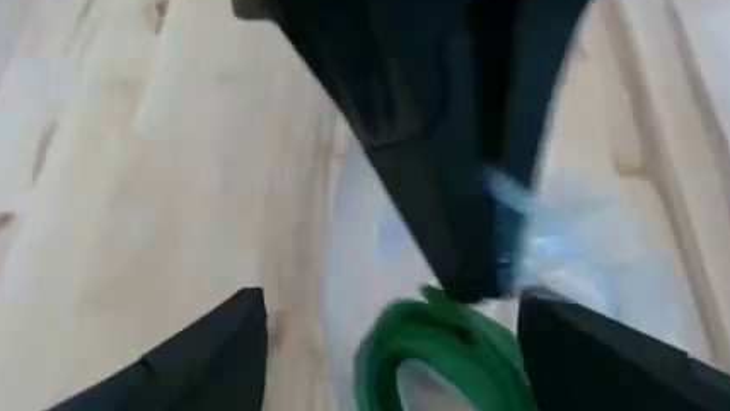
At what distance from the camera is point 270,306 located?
292 millimetres

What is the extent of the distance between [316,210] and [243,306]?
9.16 inches

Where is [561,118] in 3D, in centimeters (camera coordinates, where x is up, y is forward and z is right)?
(5.9, 38.8, 13.5)

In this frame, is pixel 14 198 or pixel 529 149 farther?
pixel 14 198

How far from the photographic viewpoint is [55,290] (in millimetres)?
281

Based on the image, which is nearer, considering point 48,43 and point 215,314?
point 215,314

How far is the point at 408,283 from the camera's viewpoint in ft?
1.012

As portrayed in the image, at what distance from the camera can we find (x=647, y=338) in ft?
0.267

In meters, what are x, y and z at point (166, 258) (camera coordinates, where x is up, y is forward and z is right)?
(-0.029, 0.299, -0.109)

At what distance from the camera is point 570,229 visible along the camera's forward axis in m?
0.340

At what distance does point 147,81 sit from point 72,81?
47 millimetres

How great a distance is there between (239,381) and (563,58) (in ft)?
0.266

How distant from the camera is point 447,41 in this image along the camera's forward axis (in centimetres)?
9.6

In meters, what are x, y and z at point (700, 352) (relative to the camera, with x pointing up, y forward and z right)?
(-0.081, 0.307, 0.184)

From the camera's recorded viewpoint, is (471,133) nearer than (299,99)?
Yes

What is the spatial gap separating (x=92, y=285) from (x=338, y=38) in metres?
0.236

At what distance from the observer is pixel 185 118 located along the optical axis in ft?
1.150

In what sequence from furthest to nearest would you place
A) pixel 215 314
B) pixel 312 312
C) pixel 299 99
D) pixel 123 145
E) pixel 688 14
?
pixel 688 14, pixel 299 99, pixel 123 145, pixel 312 312, pixel 215 314

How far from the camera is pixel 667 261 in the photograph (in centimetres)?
33.6

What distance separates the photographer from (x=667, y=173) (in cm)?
37.2

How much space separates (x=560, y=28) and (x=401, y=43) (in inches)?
1.23

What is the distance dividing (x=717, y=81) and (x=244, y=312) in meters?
0.452

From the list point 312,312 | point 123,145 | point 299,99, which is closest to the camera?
point 312,312
